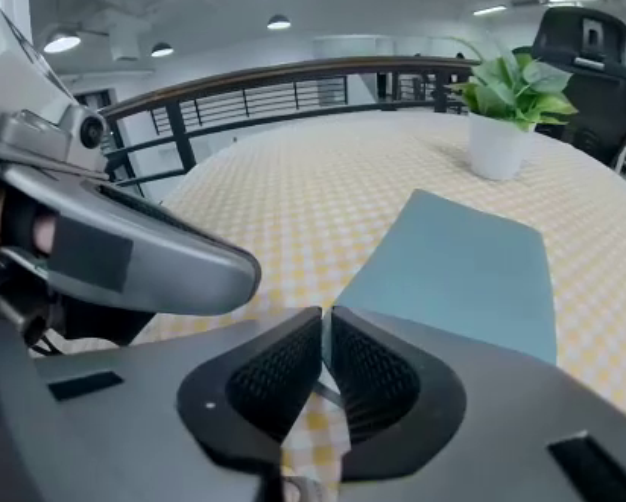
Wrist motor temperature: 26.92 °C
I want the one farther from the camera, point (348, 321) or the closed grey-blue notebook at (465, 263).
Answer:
the closed grey-blue notebook at (465, 263)
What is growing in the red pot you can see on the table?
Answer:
The pot is white; a leafy green plant.
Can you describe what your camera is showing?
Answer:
A gripper is over a table with a yellow and white checkered cloth, where a flat blue-grey rectangular item and a potted plant sit, with a railing and ceiling lights in the background.
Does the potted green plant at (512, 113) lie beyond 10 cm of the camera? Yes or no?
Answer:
yes
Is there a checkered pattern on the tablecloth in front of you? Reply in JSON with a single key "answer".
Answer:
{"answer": "yes"}
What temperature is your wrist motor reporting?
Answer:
My wrist motor is reporting 26.92 °C.
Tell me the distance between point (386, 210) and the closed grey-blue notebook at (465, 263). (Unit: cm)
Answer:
around 12.4 cm
